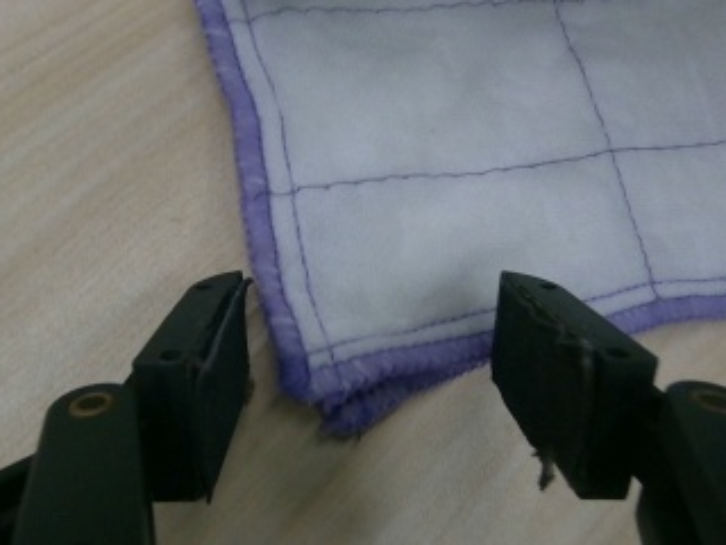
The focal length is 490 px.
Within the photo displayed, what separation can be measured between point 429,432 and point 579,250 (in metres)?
0.060

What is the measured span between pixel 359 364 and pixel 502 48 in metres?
0.095

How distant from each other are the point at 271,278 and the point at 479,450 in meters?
0.062

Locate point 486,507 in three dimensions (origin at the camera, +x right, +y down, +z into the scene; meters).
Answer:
(0.028, 0.053, 0.113)

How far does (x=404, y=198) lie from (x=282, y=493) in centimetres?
7.2

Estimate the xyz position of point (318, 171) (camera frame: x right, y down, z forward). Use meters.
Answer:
(-0.010, -0.023, 0.114)

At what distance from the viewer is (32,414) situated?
9.5 cm

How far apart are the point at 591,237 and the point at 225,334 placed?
100mm

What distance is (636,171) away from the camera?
5.45 inches

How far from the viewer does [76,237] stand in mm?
103

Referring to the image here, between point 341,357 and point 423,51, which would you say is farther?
point 423,51

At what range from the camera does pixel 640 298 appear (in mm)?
129

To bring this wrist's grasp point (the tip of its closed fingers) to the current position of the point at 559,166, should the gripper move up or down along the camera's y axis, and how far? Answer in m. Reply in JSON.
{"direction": "up", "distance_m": 0.035}

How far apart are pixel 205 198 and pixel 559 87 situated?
100 millimetres

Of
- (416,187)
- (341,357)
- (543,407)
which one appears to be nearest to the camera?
(543,407)

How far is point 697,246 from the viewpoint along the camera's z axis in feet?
0.449

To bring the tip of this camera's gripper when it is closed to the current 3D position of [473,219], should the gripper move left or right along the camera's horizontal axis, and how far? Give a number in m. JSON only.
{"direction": "right", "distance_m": 0.025}

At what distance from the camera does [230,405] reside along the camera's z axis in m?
0.077

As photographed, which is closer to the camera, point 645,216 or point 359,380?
point 359,380

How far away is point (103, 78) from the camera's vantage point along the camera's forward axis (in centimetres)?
11.1

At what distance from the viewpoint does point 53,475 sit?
0.050m

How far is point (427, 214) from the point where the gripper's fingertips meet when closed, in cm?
2.6

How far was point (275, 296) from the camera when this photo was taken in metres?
0.102

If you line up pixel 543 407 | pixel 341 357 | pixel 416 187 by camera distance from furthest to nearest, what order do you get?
pixel 416 187 > pixel 341 357 > pixel 543 407

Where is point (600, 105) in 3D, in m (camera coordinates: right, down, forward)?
(0.065, -0.046, 0.140)

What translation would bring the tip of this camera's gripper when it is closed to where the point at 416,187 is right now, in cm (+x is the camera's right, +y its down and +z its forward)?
(1.0, -2.8, 0.8)
